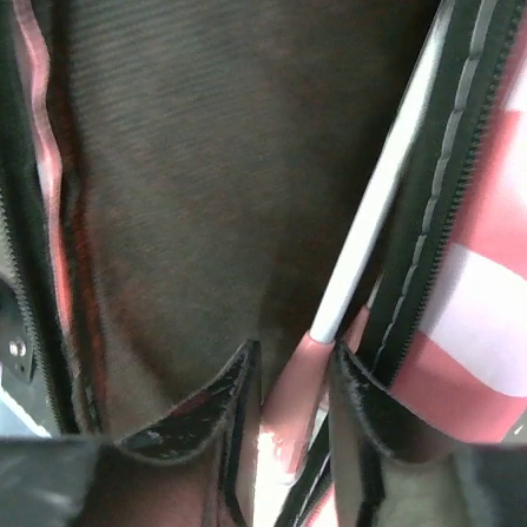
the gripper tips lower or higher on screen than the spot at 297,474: Higher.
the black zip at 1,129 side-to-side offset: 5.7 cm to the left.
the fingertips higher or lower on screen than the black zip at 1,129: Lower.
